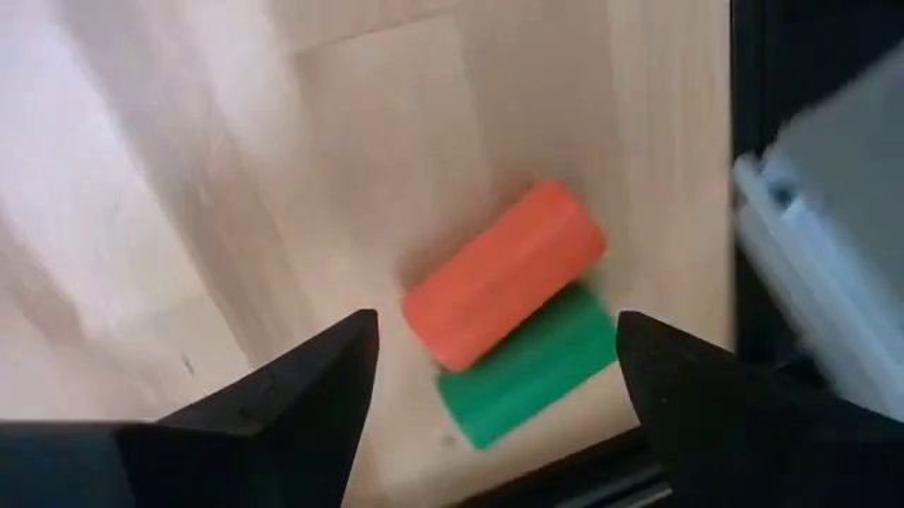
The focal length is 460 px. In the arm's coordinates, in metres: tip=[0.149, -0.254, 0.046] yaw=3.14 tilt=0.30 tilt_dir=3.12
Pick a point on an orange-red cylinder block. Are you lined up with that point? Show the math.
Orange-red cylinder block: pixel (504, 275)
Spot straight below the gripper: (472, 306)
Gap right in the picture ≈ 0.009 m
Gap up in the picture ≈ 0.008 m
Picture right, in the arm's axes = (cos(yaw), sin(yaw)) = (cos(3.14), sin(3.14)) = (-1.000, 0.002)
Picture up, in the arm's axes = (-sin(yaw), cos(yaw)) = (-0.002, -1.000)
Move = gap right × picture right + gap up × picture up = 0.009 × (-1.000, 0.002) + 0.008 × (-0.002, -1.000) = (-0.009, -0.008) m
New position = tip + move = (0.149, -0.254) + (-0.009, -0.008) = (0.140, -0.262) m
Distance to move = √((-0.009)² + (-0.008)²) = 0.012 m
Lined up (within 0.02 m)? 0.012 < 0.02, so yes
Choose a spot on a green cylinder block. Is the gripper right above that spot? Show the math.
Green cylinder block: pixel (530, 367)
Spot straight below the gripper: (472, 306)
Gap right in the picture ≈ 0.020 m
Gap up in the picture ≈ -0.026 m
Picture right, in the arm's axes = (cos(yaw), sin(yaw)) = (cos(3.14), sin(3.14)) = (-1.000, 0.002)
Picture up, in the arm's axes = (-sin(yaw), cos(yaw)) = (-0.002, -1.000)
Move = gap right × picture right + gap up × picture up = 0.020 × (-1.000, 0.002) + (-0.026) × (-0.002, -1.000) = (-0.020, 0.026) m
New position = tip + move = (0.149, -0.254) + (-0.020, 0.026) = (0.129, -0.228) m
Distance to move = √((-0.020)² + 0.026²) = 0.033 m
Lined up (within 0.02 m)? 0.033 ≥ 0.02, so no
